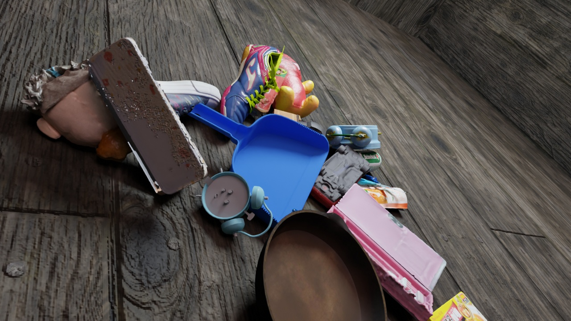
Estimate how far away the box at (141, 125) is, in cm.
59.8
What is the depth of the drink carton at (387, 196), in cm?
92.2
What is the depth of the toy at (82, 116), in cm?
60.6
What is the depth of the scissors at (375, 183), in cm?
94.1
